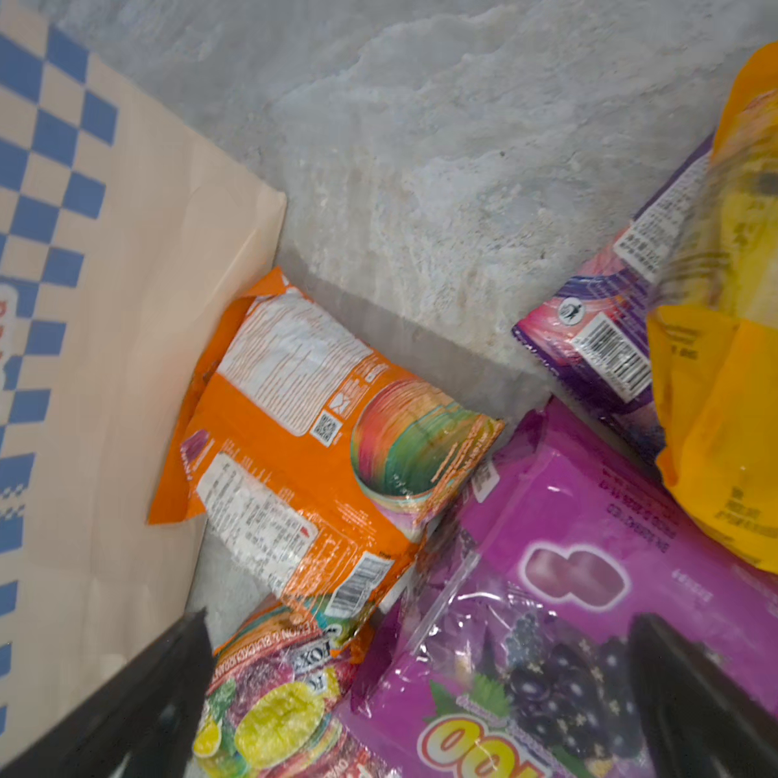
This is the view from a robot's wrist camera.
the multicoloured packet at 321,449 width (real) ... 13 cm
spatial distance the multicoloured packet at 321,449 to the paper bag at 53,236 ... 12 cm
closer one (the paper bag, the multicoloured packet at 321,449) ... the paper bag
